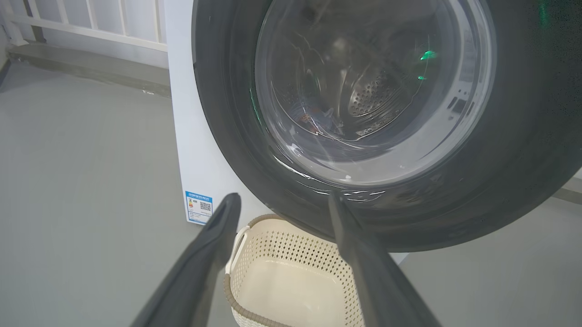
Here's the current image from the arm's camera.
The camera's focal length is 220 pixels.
what's the real distance the spot at pixel (492, 304) to the spot at pixel (50, 91)
(A) 476 millimeters
(B) 947 millimeters
(C) 1883 millimeters
Answer: (C)
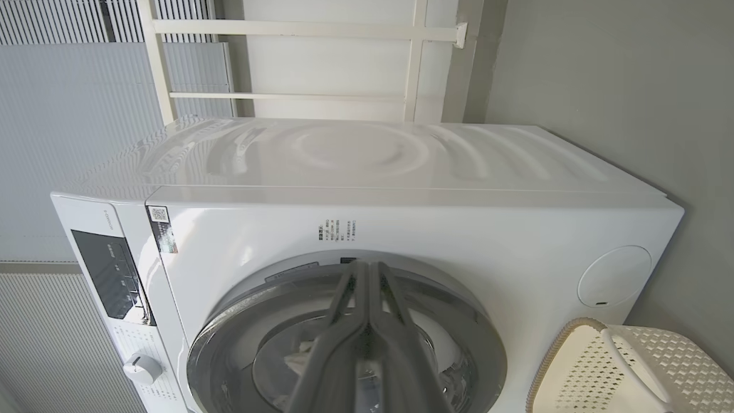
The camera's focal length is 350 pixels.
what's the real distance the spot at pixel (624, 4) to the spot at pixel (81, 154)
(A) 3337 millimeters
(B) 2198 millimeters
(C) 1448 millimeters
Answer: (C)
